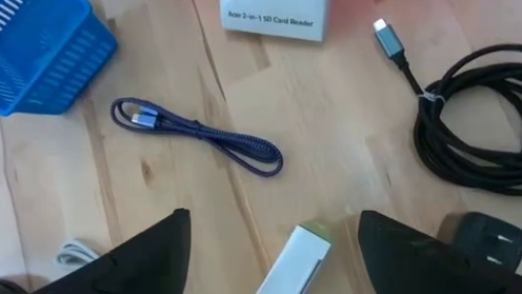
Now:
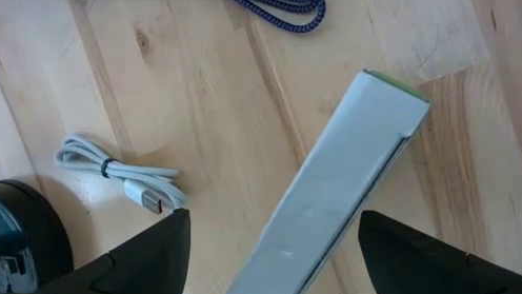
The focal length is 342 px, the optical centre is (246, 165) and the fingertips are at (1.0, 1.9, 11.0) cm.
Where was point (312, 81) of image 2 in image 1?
[273, 210]
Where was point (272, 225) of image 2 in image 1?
out of view
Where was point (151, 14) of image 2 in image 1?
[155, 151]
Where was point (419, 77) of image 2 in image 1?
[346, 211]
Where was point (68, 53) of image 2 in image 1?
[82, 173]
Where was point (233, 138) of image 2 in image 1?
[212, 250]
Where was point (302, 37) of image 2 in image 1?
[267, 179]
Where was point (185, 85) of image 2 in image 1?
[177, 205]
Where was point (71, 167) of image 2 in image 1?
[66, 267]
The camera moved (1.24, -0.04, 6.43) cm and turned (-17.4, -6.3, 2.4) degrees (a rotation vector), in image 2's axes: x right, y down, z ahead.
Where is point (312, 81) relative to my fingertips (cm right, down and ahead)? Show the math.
In image 1: (273, 210)
Lens distortion: small
With the camera's turn undone = (273, 210) rotated by (17.4, 6.3, -2.4) degrees = (312, 103)
Disparity in y = 103 - 81 = 22 px
Pixels from centre = 103 - 165 = -62 px
Depth = (focal length * move down - pixels from centre * move ahead) / disparity = (342 * (-0.04) - (-62) * 6.43) / 22 = (-13.68 - (-398.66)) / 22 = 384.98 / 22 = 17.5 cm
Right of the camera = (x - centre x) * depth / focal length = (312 - 246) * 17.5 / 342 = 3.4 cm
Down from the camera = (y - centre y) * depth / focal length = (81 - 165) * 17.5 / 342 = -4.3 cm
Offset = (right, down, depth) - fingertips = (3.4, -4.3, 17.5) - (1.0, 1.9, 11.0) = (2.4, -6.2, 6.5) cm
Between the fingers? no
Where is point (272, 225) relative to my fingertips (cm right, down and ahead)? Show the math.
In image 1: out of view, so can't triangulate
Depth by eye: about 7.8 cm
Right of the camera = (x - centre x) * depth / focal length = (272 - 246) * 7.8 / 342 = 0.6 cm
Down from the camera = (y - centre y) * depth / focal length = (225 - 165) * 7.8 / 342 = 1.4 cm
Offset = (right, down, depth) - fingertips = (0.6, 1.4, 7.8) - (1.0, 1.9, 11.0) = (-0.4, -0.5, -3.2) cm
Between the fingers? maybe
